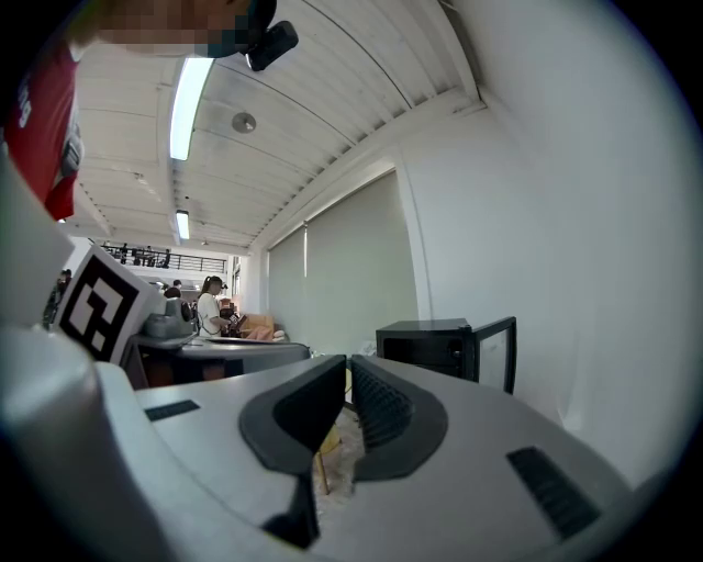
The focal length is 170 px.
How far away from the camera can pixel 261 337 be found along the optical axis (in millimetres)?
2000

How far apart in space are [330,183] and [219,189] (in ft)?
5.489

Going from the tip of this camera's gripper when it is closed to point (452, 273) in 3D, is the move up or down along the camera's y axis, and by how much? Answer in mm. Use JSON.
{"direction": "up", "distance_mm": 66}

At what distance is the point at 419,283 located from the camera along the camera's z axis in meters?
1.188

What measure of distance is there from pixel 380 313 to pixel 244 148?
234.5 cm

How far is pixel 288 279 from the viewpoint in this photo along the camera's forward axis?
9.785 feet

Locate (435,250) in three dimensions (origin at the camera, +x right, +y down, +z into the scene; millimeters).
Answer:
(616, -182, 1124)

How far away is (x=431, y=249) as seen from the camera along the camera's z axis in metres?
1.147

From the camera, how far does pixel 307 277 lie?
254.1cm

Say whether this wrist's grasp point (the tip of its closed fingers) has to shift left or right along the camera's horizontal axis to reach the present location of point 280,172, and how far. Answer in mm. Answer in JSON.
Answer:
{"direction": "left", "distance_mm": 943}

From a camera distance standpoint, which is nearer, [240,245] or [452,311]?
[452,311]

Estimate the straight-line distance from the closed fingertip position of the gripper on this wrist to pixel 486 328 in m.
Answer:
0.631

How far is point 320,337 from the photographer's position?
2206mm

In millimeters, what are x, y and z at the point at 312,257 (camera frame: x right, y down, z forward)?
(-589, -282, 2484)

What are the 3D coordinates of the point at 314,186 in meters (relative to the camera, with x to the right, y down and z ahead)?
(-0.512, -1.268, 2.144)

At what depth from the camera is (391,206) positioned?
159.2cm

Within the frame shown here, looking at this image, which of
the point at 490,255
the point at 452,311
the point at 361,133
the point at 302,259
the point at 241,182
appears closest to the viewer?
the point at 490,255

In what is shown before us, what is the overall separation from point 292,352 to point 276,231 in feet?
11.170

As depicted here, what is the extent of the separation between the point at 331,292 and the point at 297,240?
4.416 ft

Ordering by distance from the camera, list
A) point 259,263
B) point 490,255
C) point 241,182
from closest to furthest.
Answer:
point 490,255
point 241,182
point 259,263

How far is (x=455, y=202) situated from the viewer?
1.033 m

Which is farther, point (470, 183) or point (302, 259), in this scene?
point (302, 259)

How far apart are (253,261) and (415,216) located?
4.129 meters

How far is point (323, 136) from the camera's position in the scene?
4.900 ft

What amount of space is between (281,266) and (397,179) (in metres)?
2.650

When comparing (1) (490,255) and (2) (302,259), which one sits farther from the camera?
(2) (302,259)

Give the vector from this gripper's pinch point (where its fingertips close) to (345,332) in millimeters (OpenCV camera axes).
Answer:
(-59, 613, 1790)
